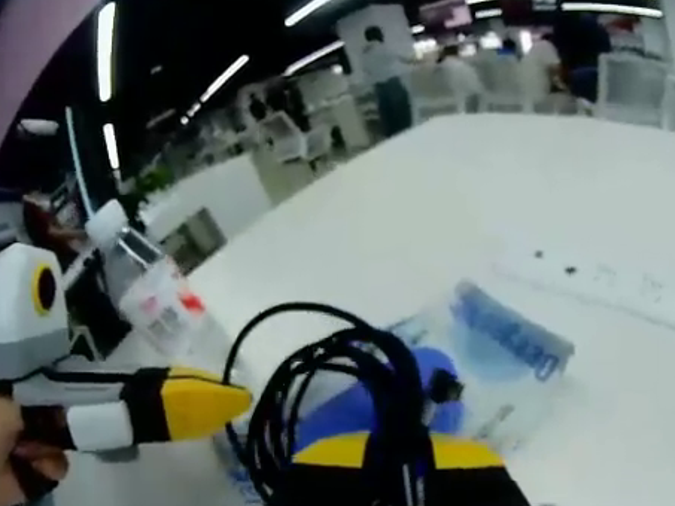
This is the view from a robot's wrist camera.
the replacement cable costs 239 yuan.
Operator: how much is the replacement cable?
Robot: the replacement cable is 239 yuan.
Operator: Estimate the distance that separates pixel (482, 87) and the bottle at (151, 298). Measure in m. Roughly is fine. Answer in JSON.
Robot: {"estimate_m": 2.70}
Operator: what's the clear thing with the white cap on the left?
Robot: it's a plastic bottle with a label on it.
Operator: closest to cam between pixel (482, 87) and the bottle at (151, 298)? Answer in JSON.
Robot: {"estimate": "bottle at (151, 298)"}
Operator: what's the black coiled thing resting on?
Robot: a blue and clear package
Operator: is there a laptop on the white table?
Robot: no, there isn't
